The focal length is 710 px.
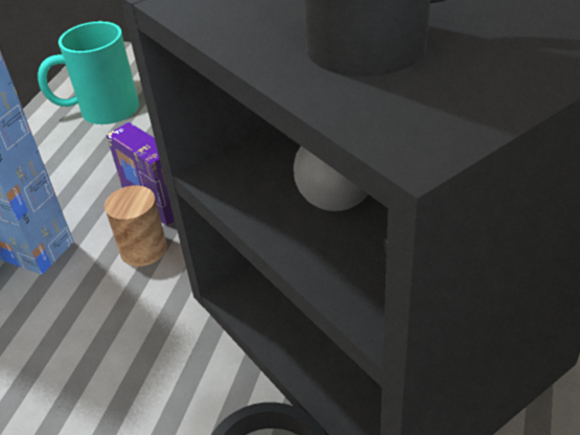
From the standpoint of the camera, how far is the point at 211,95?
0.523 meters

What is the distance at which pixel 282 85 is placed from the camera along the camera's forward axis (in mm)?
363

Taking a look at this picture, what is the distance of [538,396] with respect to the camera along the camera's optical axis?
0.554 meters

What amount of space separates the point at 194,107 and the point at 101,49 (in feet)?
1.130

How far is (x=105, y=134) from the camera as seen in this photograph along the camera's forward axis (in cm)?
85.8

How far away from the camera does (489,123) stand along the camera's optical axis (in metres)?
0.326

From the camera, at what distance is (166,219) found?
0.722 meters

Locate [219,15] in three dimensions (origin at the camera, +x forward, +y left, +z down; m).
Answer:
(0.426, 0.042, -0.122)

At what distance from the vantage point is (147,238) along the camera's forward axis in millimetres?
669

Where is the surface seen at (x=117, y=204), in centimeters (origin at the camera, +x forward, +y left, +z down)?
(66.2, 16.2, -1.2)

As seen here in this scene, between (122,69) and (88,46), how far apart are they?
6.7cm

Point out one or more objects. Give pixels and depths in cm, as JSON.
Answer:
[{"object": "mug", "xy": [94, 73], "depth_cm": 82.5}, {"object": "cylinder", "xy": [136, 225], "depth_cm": 65.3}]

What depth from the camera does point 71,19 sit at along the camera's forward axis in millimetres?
2751
